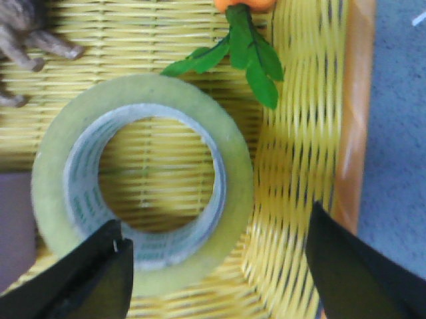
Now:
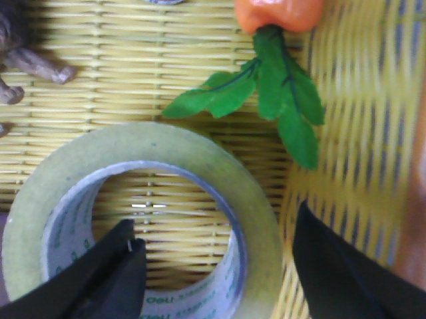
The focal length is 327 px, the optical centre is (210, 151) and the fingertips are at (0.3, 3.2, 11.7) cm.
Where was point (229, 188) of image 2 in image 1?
[210, 123]
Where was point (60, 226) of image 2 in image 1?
[77, 164]
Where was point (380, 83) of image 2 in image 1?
[319, 41]
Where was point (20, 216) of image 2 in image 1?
[46, 151]
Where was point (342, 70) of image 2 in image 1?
[295, 39]
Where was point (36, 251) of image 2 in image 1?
[59, 180]
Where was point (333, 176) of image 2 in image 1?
[292, 123]
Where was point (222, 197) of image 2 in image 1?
[206, 130]
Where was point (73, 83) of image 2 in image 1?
[81, 60]
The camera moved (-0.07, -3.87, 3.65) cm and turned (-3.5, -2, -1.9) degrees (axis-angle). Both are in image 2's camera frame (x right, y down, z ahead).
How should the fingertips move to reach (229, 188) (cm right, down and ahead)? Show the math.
Match in image 1: (210, 123)
Lens distortion: small
With the camera's turn undone = (210, 123) rotated by (3.5, 2, 1.9) degrees = (223, 103)
Parallax in y = 103 − 188 = -85 px
Pixels from centre = 103 − 151 = -48 px
Depth = (focal length × move down − pixels from centre × move ahead) / parallax = (327 × (-3.87) − (-48) × 3.65) / (-85) = (-1265.49 − (-175.2)) / (-85) = -1090.29 / (-85) = 12.8 cm
Right of the camera = (x − centre x) × depth / focal length = (229 − 210) × 12.8 / 327 = 0.7 cm
Down from the camera = (y − centre y) × depth / focal length = (188 − 151) × 12.8 / 327 = 1.4 cm
Offset = (right, down, depth) − fingertips = (0.7, 1.4, 12.8) − (0.3, 3.2, 11.7) = (0.4, -1.8, 1.1) cm
Is that point where the fingertips would close? no
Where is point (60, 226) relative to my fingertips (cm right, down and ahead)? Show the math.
Match in image 1: (77, 164)
Lens distortion: small
With the camera's turn undone = (77, 164) rotated by (3.5, 2, 1.9) degrees = (90, 140)
Parallax in y = 140 − 226 = -86 px
Pixels from centre = 140 − 151 = -11 px
Depth = (focal length × move down − pixels from centre × move ahead) / parallax = (327 × (-3.87) − (-11) × 3.65) / (-86) = (-1265.49 − (-40.15)) / (-86) = -1225.34 / (-86) = 14.2 cm
Right of the camera = (x − centre x) × depth / focal length = (60 − 210) × 14.2 / 327 = -6.5 cm
Down from the camera = (y − centre y) × depth / focal length = (226 − 151) × 14.2 / 327 = 3.3 cm
Offset = (right, down, depth) − fingertips = (-6.5, 3.3, 14.2) − (0.3, 3.2, 11.7) = (-6.8, 0.1, 2.5) cm
Is that point where the fingertips would close? no
